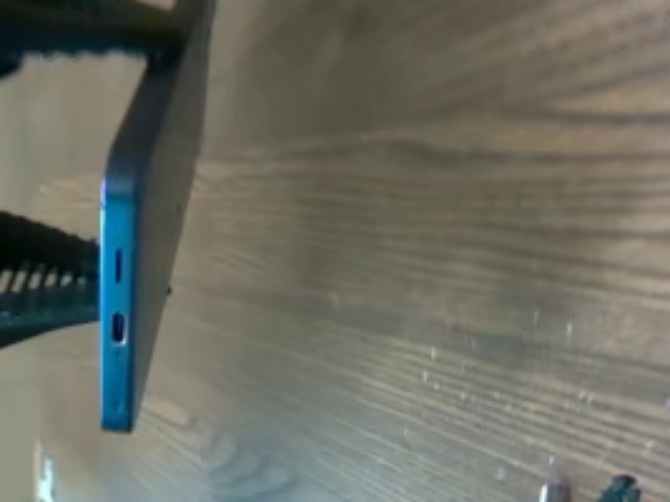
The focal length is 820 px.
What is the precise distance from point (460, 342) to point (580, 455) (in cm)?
5.7

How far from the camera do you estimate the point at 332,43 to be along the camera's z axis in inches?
13.73

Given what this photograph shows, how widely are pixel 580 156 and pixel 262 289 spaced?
0.663 feet

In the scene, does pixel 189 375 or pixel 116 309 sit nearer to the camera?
pixel 116 309

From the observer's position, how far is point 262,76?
15.75 inches

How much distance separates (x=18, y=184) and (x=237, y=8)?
55.6 centimetres

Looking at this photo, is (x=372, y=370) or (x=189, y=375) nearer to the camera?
(x=372, y=370)

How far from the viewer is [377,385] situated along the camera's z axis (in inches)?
13.30

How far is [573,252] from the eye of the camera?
10.02 inches

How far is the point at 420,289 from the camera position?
31.3 centimetres

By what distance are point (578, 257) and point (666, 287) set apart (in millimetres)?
29

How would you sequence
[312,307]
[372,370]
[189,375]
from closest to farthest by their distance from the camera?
[372,370] < [312,307] < [189,375]

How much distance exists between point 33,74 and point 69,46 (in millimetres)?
669

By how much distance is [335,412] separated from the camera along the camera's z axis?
1.202 feet

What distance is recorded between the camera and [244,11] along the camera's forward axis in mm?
412

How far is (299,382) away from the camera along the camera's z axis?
1.278 ft

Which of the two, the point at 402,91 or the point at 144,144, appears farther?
the point at 402,91

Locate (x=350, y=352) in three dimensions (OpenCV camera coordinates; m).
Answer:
(0.005, 0.043, 0.354)

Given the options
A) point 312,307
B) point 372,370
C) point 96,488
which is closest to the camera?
point 372,370

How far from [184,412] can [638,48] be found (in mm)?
368

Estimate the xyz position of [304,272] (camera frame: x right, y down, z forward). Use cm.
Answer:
(-1.5, 1.0, 37.8)

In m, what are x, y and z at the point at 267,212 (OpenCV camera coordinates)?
(-0.035, -0.019, 0.404)

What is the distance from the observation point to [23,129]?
85.0cm
